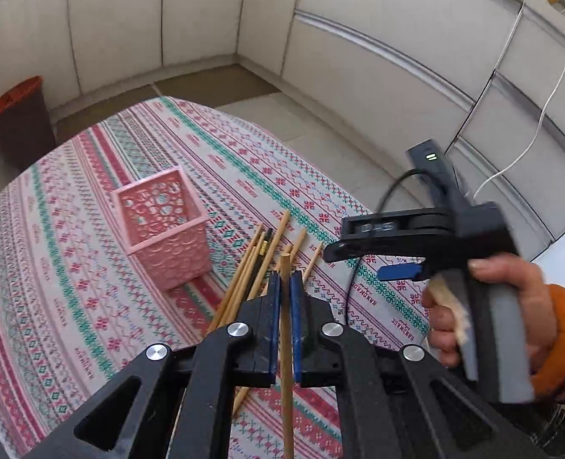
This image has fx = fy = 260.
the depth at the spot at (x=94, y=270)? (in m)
0.258 meters
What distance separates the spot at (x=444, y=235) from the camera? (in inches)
5.7 inches
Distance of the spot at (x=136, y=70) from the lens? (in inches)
34.4 inches
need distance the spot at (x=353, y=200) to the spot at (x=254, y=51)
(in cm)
106.0 centimeters
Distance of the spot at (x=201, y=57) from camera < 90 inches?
yes
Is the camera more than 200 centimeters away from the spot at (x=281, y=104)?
no
